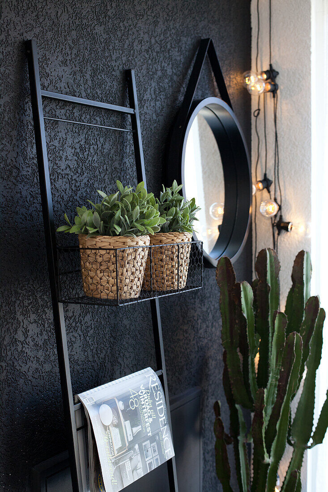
Next: overall length of the black mirror frame at (x=228, y=157). -> 0.72 m
Please, the length of the mirror glass at (x=205, y=180)? -> 0.44 m
The woven seagrass basket at (x=112, y=265) width? -> 0.15 m
Between the second woven basket at (x=168, y=261) and the mirror glass at (x=205, y=180), what's closest to the camera? -> the second woven basket
